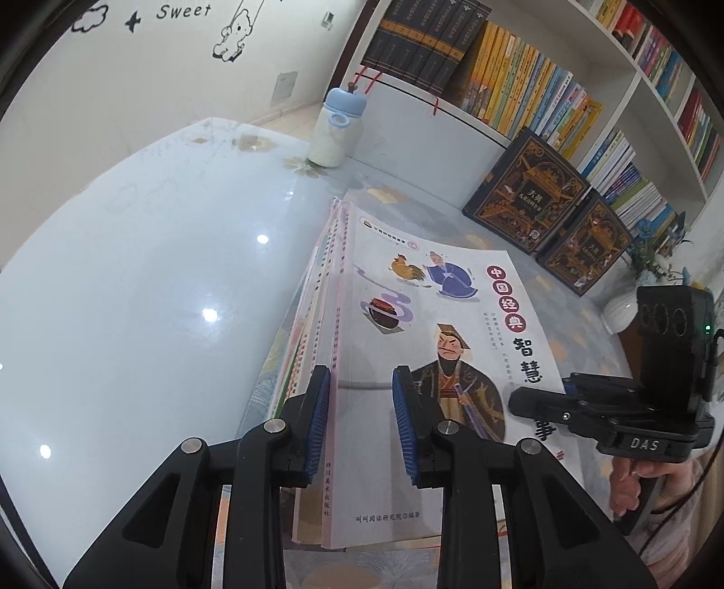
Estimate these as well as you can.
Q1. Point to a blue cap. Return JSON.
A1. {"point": [345, 103]}

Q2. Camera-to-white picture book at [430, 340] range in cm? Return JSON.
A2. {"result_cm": 17.9}

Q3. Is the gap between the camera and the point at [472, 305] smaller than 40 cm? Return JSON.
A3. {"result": true}

